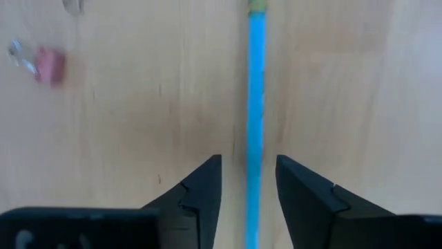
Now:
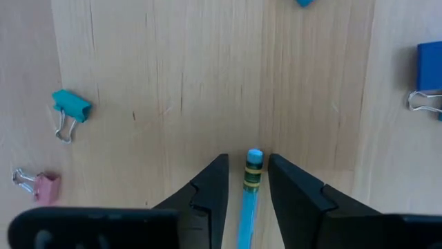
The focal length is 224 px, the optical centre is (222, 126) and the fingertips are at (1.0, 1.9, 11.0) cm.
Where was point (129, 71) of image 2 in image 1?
out of view
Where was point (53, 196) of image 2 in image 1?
[56, 77]
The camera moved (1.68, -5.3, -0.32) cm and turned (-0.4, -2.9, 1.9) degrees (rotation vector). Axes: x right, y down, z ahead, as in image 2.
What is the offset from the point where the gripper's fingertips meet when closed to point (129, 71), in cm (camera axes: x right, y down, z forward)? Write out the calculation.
In image 1: out of view, so can't triangulate
Estimated depth ~ 9.8 cm
Right of the camera = (x - centre x) * depth / focal length = (129 - 222) * 9.8 / 224 = -4.1 cm
Down from the camera = (y - centre y) * depth / focal length = (71 - 126) * 9.8 / 224 = -2.4 cm
Offset = (right, down, depth) - fingertips = (-4.1, -2.4, 9.8) - (1.0, 1.9, 11.0) = (-5.1, -4.3, -1.2) cm
Between the fingers? no
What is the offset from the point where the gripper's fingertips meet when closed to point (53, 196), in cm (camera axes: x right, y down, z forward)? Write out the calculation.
In image 1: (56, 77)
Lens distortion: small
With the camera's turn undone = (56, 77) rotated by (0.4, 2.9, -1.9) degrees = (71, 82)
Disparity in y = 82 - 196 = -114 px
Pixels from centre = 82 - 126 = -44 px
Depth = (focal length * move down - pixels from centre * move ahead) / disparity = (224 * (-5.3) - (-44) * (-0.32)) / (-114) = (-1187.2 - 14.08) / (-114) = -1201.28 / (-114) = 10.5 cm
Right of the camera = (x - centre x) * depth / focal length = (53 - 222) * 10.5 / 224 = -7.9 cm
Down from the camera = (y - centre y) * depth / focal length = (196 - 126) * 10.5 / 224 = 3.3 cm
Offset = (right, down, depth) - fingertips = (-7.9, 3.3, 10.5) - (1.0, 1.9, 11.0) = (-8.9, 1.4, -0.5) cm
Between the fingers? no
